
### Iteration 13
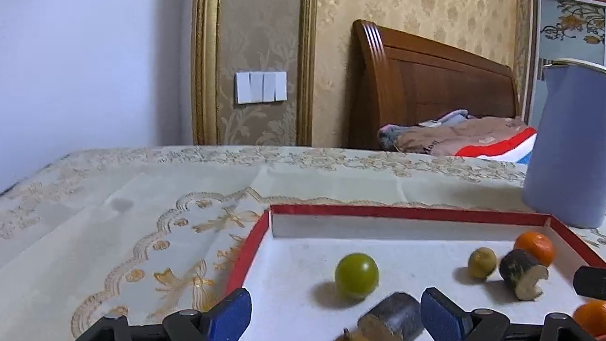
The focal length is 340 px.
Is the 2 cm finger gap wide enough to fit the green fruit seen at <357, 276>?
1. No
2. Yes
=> 1. No

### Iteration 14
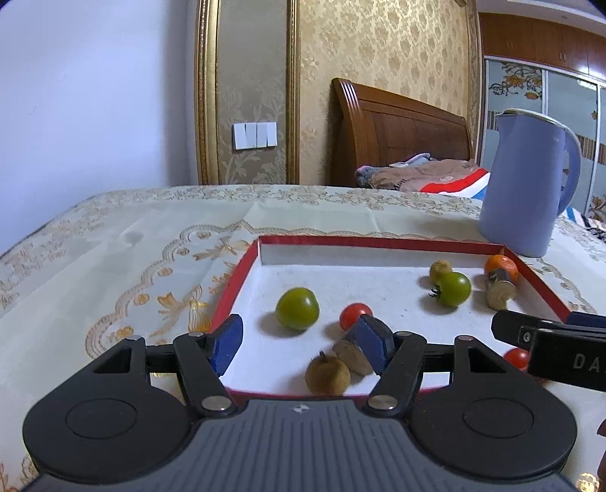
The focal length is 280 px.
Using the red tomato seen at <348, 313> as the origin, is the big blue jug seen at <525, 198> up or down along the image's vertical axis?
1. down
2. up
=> 2. up
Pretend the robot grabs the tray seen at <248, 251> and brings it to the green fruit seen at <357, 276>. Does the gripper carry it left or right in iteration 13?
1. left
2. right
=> 2. right
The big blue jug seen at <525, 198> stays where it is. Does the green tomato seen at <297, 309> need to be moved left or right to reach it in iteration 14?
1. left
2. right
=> 2. right
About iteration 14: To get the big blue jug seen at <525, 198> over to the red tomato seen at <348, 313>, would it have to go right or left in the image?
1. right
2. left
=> 2. left
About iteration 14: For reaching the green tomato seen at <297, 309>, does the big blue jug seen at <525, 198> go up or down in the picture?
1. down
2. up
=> 1. down
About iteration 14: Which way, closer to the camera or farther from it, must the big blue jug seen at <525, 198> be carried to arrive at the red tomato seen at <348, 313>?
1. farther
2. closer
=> 2. closer
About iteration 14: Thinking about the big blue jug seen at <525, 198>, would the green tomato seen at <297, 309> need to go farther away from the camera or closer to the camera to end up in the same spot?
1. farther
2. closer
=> 1. farther
